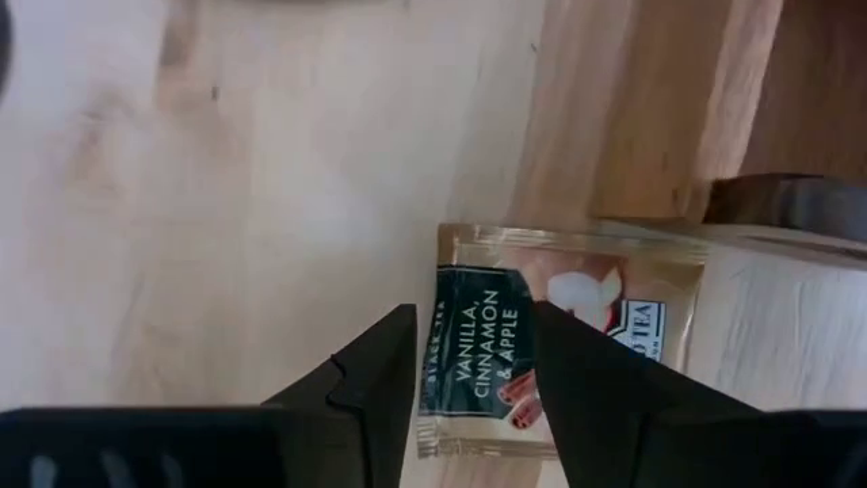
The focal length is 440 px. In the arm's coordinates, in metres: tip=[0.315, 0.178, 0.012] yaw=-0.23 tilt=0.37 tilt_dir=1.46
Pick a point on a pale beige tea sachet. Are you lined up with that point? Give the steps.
Pale beige tea sachet: at (477, 339)
Where the gripper would land: (474, 316)
Error right in the image ≈ 0.001 m
Error up in the image ≈ -0.006 m
Image right, in the arm's axes = (cos(yaw), sin(yaw)) = (cos(-0.23), sin(-0.23)) = (0.974, -0.228)
Image up, in the arm's axes = (-sin(yaw), cos(yaw)) = (0.228, 0.974)
Move = error right × image right + error up × image up = 0.001 × (0.974, -0.228) + (-0.006) × (0.228, 0.974) = (0.000, -0.006) m
Target = tip + move = (0.315, 0.178) + (0.000, -0.006) = (0.315, 0.172) m
Distance to move = √(0.000² + (-0.006)²) = 0.006 m
Lined up (within 0.02 m)? 0.006 < 0.02, so yes
